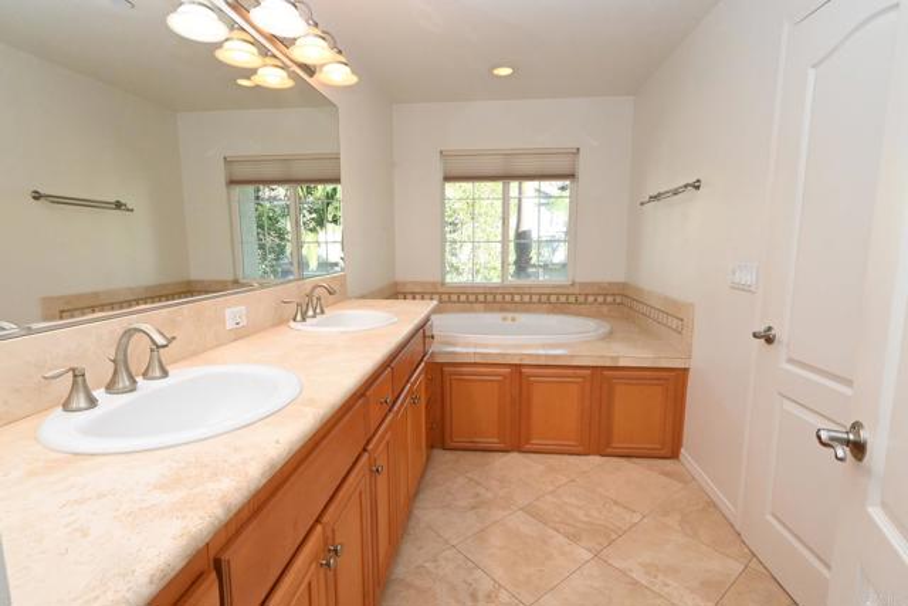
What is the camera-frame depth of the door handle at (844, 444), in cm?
81.2
